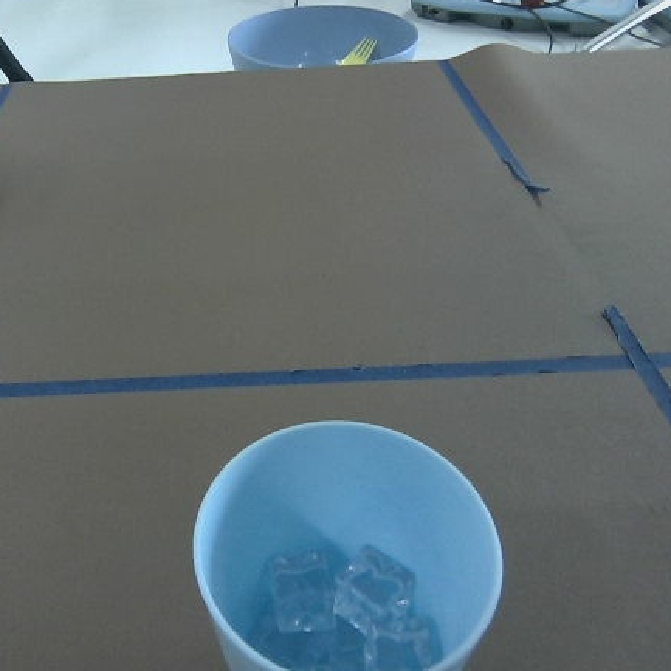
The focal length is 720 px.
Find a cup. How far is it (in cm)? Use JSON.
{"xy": [344, 485], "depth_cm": 22.2}
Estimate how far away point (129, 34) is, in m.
1.073
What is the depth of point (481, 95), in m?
0.594
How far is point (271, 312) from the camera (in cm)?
38.8
